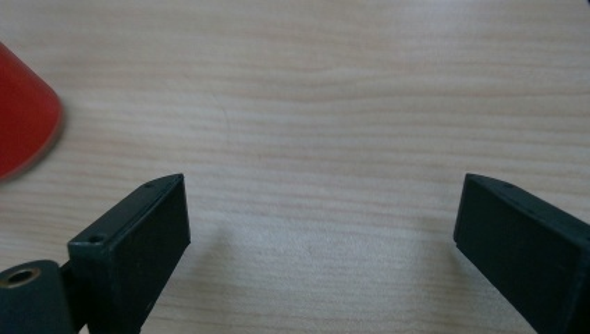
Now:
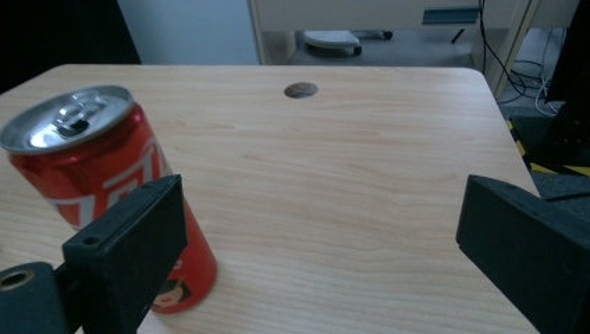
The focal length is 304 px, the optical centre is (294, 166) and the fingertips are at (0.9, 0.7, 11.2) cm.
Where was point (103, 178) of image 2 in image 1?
out of view
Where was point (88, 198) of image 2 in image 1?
out of view
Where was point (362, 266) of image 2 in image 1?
[305, 93]
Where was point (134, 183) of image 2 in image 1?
out of view
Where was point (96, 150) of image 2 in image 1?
out of view
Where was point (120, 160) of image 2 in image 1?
out of view
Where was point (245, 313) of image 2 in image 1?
[111, 177]
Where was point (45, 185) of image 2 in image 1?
out of view
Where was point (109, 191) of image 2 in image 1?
out of view
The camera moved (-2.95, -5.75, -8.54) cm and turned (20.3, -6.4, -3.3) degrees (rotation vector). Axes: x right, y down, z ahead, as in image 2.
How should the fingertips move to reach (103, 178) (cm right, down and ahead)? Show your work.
In image 1: out of view, so can't triangulate
Depth ~ 12.8 cm
Right of the camera = (x - centre x) * depth / focal length = (103 - 294) * 12.8 / 304 = -8.0 cm
Down from the camera = (y - centre y) * depth / focal length = (178 - 166) * 12.8 / 304 = 0.5 cm
Offset = (right, down, depth) - fingertips = (-8.0, 0.5, 12.8) - (0.9, 0.7, 11.2) = (-8.9, -0.2, 1.6) cm
Between the fingers? no
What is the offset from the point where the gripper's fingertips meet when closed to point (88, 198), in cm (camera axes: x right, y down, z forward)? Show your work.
In image 1: out of view, so can't triangulate
Depth ~ 13.0 cm
Right of the camera = (x - centre x) * depth / focal length = (88 - 294) * 13.0 / 304 = -8.8 cm
Down from the camera = (y - centre y) * depth / focal length = (198 - 166) * 13.0 / 304 = 1.4 cm
Offset = (right, down, depth) - fingertips = (-8.8, 1.4, 13.0) - (0.9, 0.7, 11.2) = (-9.7, 0.7, 1.8) cm
Between the fingers? no
